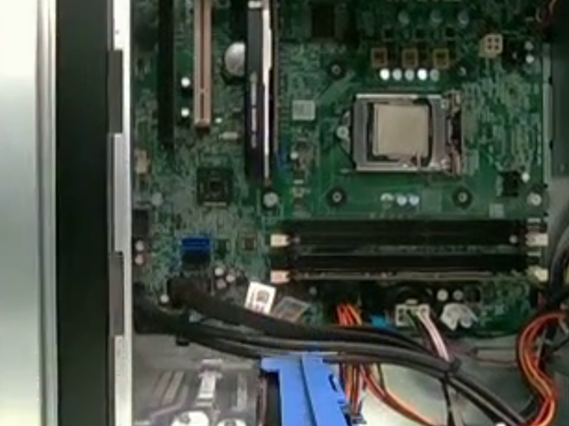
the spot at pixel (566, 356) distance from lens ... 16.5 in
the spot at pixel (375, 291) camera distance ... 16.4 in
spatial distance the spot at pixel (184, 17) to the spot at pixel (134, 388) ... 8.4 in
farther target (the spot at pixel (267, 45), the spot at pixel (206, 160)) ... the spot at pixel (206, 160)
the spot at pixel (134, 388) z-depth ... 14.4 in
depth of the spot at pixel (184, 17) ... 16.9 in
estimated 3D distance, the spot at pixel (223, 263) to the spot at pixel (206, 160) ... 2.4 in
